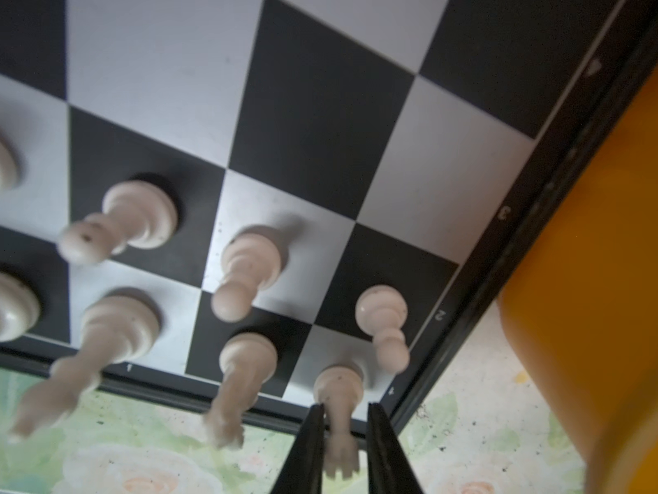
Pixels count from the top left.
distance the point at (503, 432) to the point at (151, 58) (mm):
205
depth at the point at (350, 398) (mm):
89
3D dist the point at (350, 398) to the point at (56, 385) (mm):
75
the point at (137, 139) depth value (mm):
70
